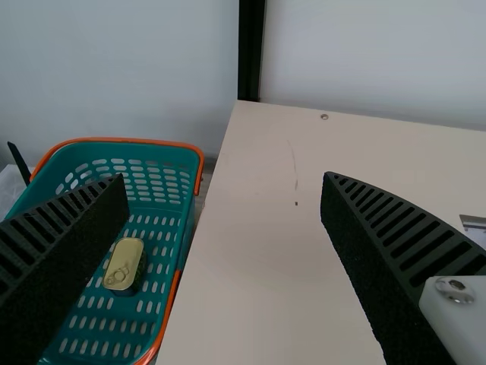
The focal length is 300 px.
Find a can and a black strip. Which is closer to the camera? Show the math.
Can: at (122, 277), depth ≈ 52.4 cm
Black strip: at (247, 19), depth ≈ 45.8 cm
Compare the depths: 45.8 < 52.4
Closer to the camera: black strip
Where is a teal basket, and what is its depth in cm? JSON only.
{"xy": [107, 328], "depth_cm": 51.6}
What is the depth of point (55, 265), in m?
0.085
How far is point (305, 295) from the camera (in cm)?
34.2
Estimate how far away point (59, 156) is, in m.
0.512
